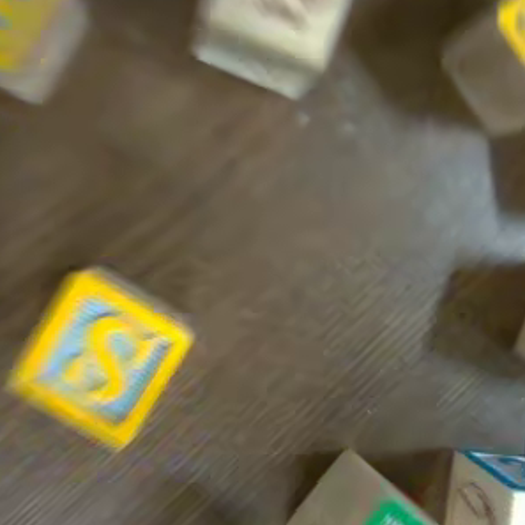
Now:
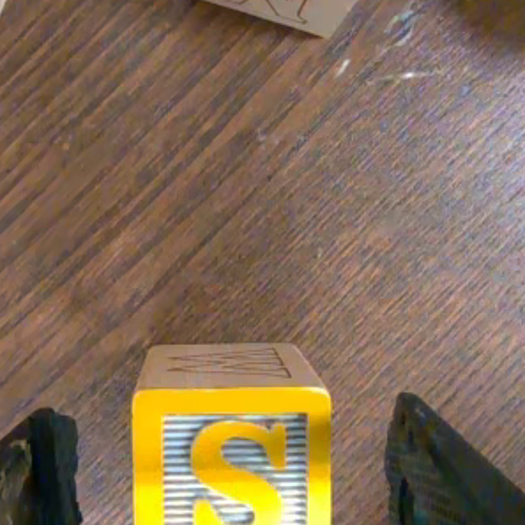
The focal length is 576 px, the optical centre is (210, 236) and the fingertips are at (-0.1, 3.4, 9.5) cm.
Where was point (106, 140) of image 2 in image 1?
[135, 155]
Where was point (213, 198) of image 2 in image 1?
[205, 204]
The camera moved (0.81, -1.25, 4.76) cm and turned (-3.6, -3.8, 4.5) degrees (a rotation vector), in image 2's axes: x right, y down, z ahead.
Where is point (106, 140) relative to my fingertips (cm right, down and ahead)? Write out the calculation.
Same point in image 1: (135, 155)
Lens distortion: small
With the camera's turn undone = (135, 155) rotated by (3.6, 3.8, -4.5) degrees = (165, 123)
Parallax in x = 165 - 106 = 59 px
Pixels from centre = 165 - 210 = -45 px
Depth = (focal length · move right - pixels from centre · move ahead) / parallax = (576 · 0.81 - (-45) · 4.76) / 59 = (466.56 - (-214.2)) / 59 = 680.76 / 59 = 11.5 cm
Right of the camera = (x - centre x) · depth / focal length = (106 - 210) · 11.5 / 576 = -2.1 cm
Down from the camera = (y - centre y) · depth / focal length = (140 - 236) · 11.5 / 576 = -1.9 cm
From the fingertips = (right, down, depth) - fingertips = (-2.1, -1.9, 11.5) - (-0.1, 3.4, 9.5) = (-2.0, -5.3, 2.0) cm
If I closed now, would that point be between the fingertips? no
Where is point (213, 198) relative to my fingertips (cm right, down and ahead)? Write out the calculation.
Same point in image 1: (205, 204)
Lens distortion: small
With the camera's turn undone = (205, 204) rotated by (3.6, 3.8, -4.5) degrees = (239, 166)
Parallax in y = 166 - 198 = -32 px
Pixels from centre = 166 - 236 = -70 px
Depth = (focal length · move down - pixels from centre · move ahead) / parallax = (576 · (-1.25) - (-70) · 4.76) / (-32) = (-720 - (-333.2)) / (-32) = -386.8 / (-32) = 12.1 cm
Right of the camera = (x - centre x) · depth / focal length = (213 - 210) · 12.1 / 576 = 0.1 cm
Down from the camera = (y - centre y) · depth / focal length = (198 - 236) · 12.1 / 576 = -0.8 cm
From the fingertips = (right, down, depth) - fingertips = (0.1, -0.8, 12.1) - (-0.1, 3.4, 9.5) = (0.2, -4.2, 2.6) cm
If I closed now, would that point be between the fingertips? no
